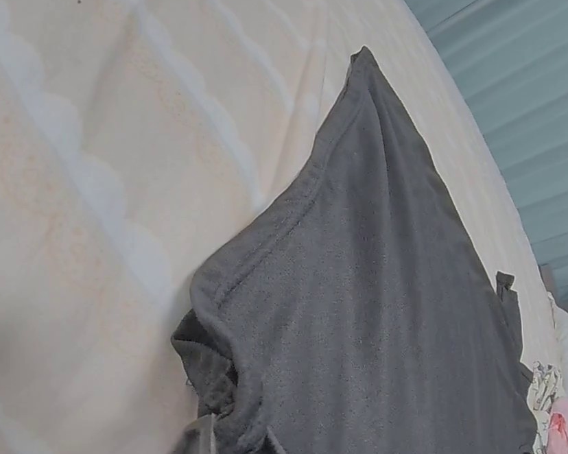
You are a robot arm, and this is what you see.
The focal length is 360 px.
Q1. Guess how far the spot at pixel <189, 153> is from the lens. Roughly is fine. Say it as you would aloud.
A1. One hundred forty-nine millimetres

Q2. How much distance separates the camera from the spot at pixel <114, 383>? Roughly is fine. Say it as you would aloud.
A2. Ninety-eight millimetres

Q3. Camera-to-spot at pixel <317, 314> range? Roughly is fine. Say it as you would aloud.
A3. One hundred seventy-one millimetres

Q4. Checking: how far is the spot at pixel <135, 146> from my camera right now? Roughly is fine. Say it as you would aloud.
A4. One hundred twenty-nine millimetres

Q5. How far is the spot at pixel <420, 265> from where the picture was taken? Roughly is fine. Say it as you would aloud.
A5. Two hundred seventy-three millimetres

